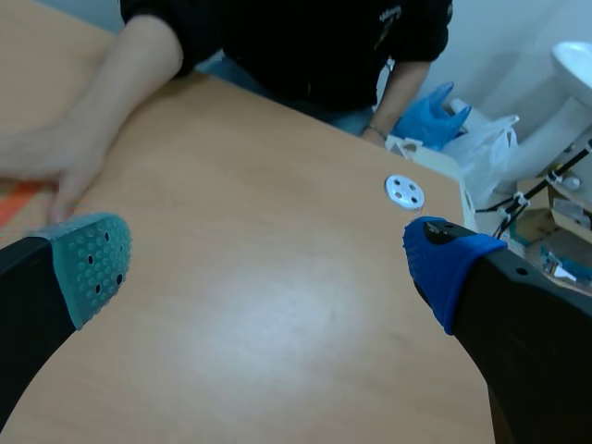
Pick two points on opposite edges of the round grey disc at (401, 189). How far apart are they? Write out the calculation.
True size: about 7.3 cm
Endpoints: (387, 180), (423, 204)
Size in pixels = sqrt((423 - 387)^2 + (204 - 180)^2) = 43 px
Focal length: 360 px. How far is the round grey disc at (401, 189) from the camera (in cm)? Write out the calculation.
Distance = focal length * true size / size in pixels = 360 * 7.3 / 43 = 61.1 cm
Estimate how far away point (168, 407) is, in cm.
32.3
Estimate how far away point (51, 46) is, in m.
0.537
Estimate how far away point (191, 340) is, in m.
0.363
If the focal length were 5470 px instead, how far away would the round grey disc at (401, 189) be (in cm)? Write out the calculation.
Distance = focal length * true size / size in pixels = 5470 * 7.3 / 43 = 928.6 cm
